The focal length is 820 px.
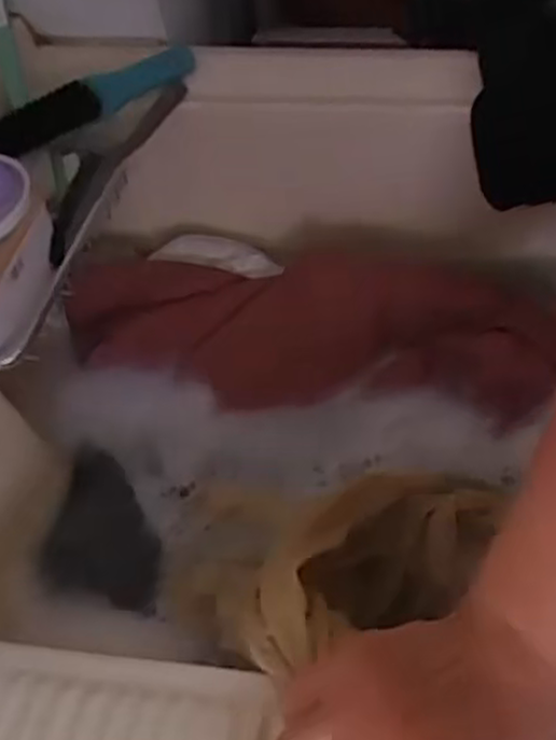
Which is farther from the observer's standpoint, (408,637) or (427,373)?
(427,373)

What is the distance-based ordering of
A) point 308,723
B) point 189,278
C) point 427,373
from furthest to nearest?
point 189,278 → point 427,373 → point 308,723

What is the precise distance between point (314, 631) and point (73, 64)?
1.789ft

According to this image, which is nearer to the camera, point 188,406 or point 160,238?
point 188,406

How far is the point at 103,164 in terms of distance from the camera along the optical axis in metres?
0.645

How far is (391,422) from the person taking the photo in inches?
24.37

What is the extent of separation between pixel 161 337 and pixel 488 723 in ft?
1.389

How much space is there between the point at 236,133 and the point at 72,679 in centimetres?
43.7

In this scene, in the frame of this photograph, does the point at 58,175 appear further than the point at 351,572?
Yes

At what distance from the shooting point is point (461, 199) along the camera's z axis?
0.679 metres

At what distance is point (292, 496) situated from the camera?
597 mm

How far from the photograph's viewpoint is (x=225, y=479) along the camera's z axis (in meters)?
0.613

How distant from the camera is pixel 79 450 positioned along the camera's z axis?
0.639m

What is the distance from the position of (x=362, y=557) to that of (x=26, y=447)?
23.9 cm

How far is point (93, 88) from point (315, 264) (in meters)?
0.229

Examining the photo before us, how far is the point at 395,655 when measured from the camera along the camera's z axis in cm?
34.2

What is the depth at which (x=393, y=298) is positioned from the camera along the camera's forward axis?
2.212 ft

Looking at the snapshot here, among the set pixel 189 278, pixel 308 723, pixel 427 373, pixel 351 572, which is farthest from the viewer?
pixel 189 278

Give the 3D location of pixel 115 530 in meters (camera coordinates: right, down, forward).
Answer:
(-0.112, 0.111, 0.585)

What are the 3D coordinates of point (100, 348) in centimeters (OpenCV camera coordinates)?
(-14.6, -1.8, 68.8)

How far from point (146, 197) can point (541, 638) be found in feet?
1.690

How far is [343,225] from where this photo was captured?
710 millimetres

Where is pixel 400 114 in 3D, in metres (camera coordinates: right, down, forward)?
(0.097, -0.202, 0.638)
